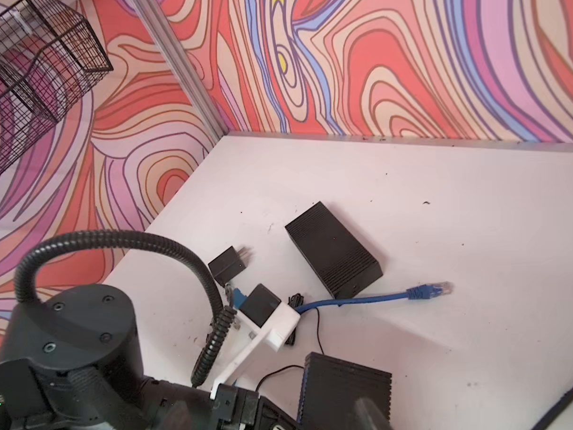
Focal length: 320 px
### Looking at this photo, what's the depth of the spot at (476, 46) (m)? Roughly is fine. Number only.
0.43

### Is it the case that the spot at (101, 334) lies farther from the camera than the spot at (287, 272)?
No

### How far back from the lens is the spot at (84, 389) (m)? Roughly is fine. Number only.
0.16

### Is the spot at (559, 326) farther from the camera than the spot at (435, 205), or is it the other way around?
spot at (435, 205)

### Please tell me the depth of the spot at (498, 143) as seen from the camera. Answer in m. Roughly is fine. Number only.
0.48

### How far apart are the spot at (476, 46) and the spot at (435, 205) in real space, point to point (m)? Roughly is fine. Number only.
0.19

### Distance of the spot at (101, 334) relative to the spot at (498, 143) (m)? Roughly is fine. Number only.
0.53

